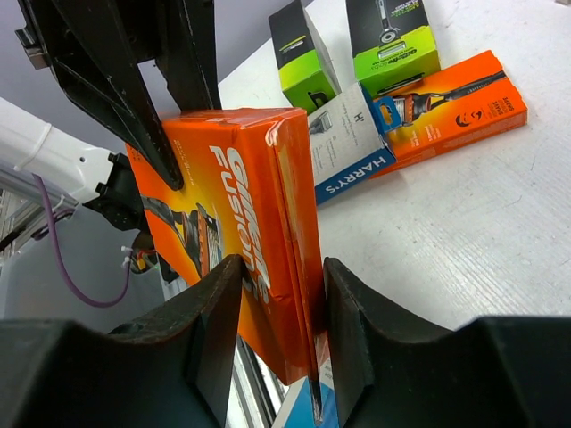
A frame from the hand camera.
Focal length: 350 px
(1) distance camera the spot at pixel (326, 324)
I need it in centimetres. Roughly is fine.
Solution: Close to 13 centimetres.
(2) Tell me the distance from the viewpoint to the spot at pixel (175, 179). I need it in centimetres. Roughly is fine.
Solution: Roughly 17 centimetres from the viewpoint.
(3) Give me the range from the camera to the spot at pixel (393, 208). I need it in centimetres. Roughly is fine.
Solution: Estimated at 40 centimetres.
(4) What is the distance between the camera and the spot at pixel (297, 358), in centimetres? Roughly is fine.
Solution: I'd say 13 centimetres.
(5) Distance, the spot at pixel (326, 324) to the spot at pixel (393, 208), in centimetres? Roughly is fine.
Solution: About 29 centimetres.
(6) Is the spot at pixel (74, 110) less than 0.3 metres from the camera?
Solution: No.
